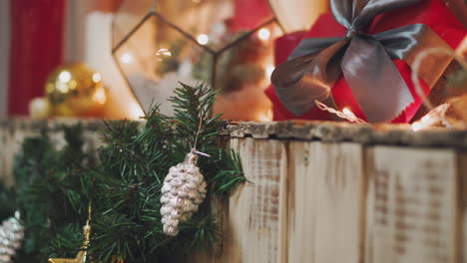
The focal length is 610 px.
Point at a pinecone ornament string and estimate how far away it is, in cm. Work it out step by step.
Pixel: (182, 193)
Opposite edges: (169, 234), (195, 150)
Span in pixels = √((195 - 169)² + (234 - 150)²) = 88 px
Real span ≈ 7.3 cm
Distance from the camera = focal length · real span / span in pixels = 610 · 7.3 / 88 = 50.6 cm
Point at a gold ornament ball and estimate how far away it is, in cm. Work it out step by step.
Pixel: (75, 91)
Opposite edges: (46, 84), (106, 100)
Span in pixels = √((106 - 46)² + (100 - 84)²) = 62 px
Real span ≈ 8.1 cm
Distance from the camera = focal length · real span / span in pixels = 610 · 8.1 / 62 = 79.7 cm
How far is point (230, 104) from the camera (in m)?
0.639
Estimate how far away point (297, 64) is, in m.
0.534
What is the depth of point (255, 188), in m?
0.516
